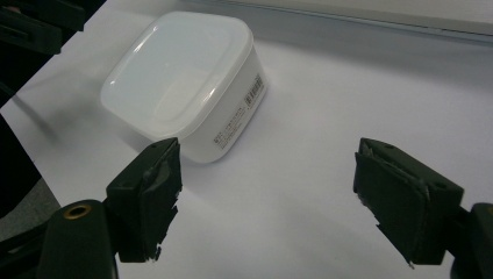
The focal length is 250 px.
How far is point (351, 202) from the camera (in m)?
0.17
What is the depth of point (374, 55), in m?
0.21
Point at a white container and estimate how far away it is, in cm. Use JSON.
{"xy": [185, 85], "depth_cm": 18.5}
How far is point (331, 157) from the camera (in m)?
0.19
